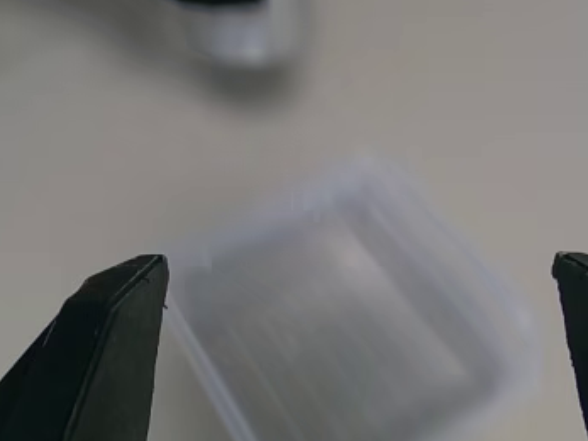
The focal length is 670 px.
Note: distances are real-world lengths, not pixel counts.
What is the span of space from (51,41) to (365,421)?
0.314 m

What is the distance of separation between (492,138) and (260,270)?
0.144 m

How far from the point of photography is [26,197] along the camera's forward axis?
0.329 meters

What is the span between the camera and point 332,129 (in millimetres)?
354

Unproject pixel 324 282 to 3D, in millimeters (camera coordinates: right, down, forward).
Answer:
(13, 27, 286)

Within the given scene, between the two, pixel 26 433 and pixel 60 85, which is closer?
pixel 26 433

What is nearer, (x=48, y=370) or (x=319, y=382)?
(x=48, y=370)

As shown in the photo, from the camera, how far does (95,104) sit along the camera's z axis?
1.239 ft

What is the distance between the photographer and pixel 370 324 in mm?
270

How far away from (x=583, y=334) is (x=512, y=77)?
0.296m

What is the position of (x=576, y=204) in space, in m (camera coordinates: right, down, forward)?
(0.133, -0.007, 0.311)

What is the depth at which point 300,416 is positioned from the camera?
0.803 ft

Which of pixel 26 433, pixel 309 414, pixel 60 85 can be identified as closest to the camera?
pixel 26 433

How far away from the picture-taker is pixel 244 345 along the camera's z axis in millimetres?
266

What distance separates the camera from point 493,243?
0.294m

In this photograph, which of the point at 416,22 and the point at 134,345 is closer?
the point at 134,345

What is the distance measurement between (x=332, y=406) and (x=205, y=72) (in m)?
0.222

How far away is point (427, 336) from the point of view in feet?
0.869

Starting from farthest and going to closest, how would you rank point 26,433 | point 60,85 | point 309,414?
1. point 60,85
2. point 309,414
3. point 26,433

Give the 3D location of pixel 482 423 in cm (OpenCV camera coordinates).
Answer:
(6.9, 7.4, 24.1)

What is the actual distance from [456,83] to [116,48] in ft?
0.675

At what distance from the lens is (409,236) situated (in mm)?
299

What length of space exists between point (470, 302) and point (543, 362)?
37 millimetres
